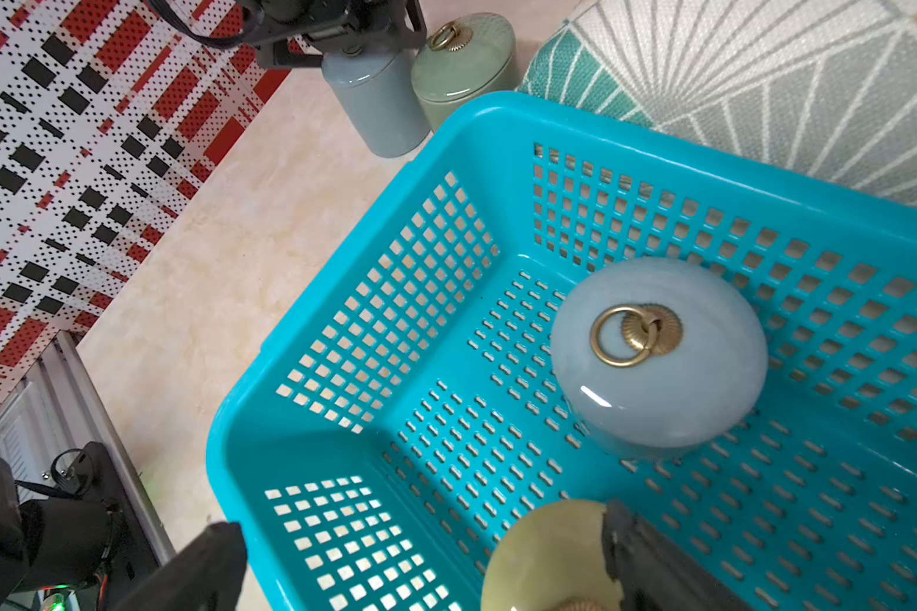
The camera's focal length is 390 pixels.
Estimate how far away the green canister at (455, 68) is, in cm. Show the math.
True span: about 7.8 cm
Endpoints: (414, 90), (514, 38)
Span in pixels = sqrt((514 - 414)^2 + (90 - 38)^2) = 113 px
Distance from the camera = focal length * true span / span in pixels = 390 * 7.8 / 113 = 26.9 cm
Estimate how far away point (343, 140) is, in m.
0.45
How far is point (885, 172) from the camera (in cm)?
14.5
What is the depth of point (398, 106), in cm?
34.9
